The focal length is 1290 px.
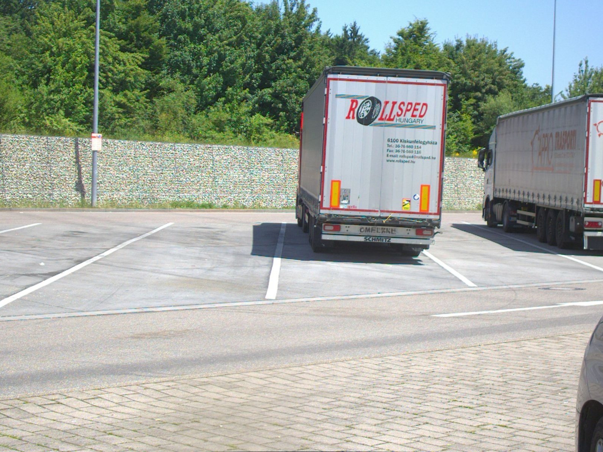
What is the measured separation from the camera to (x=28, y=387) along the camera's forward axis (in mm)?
9848

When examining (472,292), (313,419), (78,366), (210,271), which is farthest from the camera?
(210,271)

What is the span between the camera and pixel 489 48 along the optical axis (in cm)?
7298

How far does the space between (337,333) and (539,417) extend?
230 inches

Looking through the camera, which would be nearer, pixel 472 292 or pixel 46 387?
pixel 46 387

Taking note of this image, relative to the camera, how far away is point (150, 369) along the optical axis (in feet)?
35.8

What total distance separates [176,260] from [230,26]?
34.3m

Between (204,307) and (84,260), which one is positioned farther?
(84,260)

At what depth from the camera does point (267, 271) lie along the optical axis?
23576mm

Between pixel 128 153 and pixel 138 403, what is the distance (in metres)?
42.0

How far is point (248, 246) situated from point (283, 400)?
2153cm

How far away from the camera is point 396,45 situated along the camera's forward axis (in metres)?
71.5

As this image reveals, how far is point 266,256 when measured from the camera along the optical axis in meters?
27.4

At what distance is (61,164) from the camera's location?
4746cm

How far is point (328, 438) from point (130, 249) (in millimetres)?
20564

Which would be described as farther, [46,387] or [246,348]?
[246,348]

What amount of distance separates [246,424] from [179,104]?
154 feet

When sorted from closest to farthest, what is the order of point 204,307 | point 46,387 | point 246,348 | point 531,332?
point 46,387, point 246,348, point 531,332, point 204,307

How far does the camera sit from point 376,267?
1024 inches

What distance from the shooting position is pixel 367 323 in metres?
15.4

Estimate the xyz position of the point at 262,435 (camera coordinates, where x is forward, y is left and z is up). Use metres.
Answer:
(7.51, 0.23, -1.21)

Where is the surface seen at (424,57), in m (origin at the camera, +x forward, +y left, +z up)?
(69.20, -6.60, 9.00)

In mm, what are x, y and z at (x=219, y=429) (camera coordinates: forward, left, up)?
(7675, 490, -1202)
